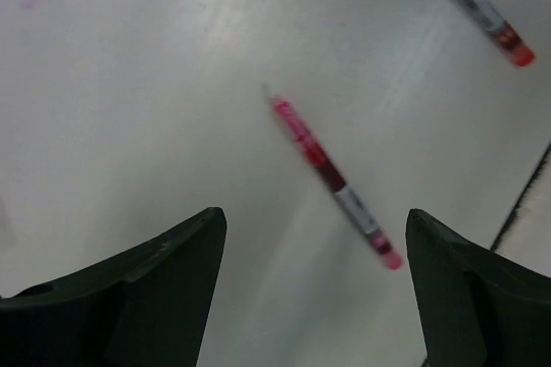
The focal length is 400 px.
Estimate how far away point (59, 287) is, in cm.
7.6
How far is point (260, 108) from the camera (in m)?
0.191
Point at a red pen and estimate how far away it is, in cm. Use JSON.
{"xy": [302, 136], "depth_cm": 19.4}
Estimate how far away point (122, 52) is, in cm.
17.2
